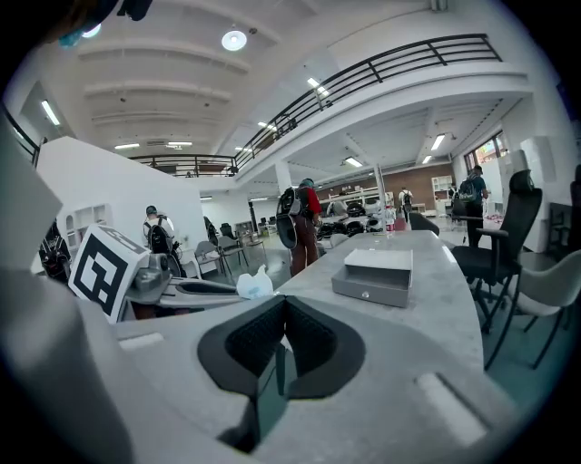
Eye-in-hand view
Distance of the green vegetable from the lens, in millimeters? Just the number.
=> Green vegetable not visible
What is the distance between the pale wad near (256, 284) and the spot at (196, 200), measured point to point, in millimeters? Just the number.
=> 3426
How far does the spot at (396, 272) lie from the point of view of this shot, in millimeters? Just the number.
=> 367
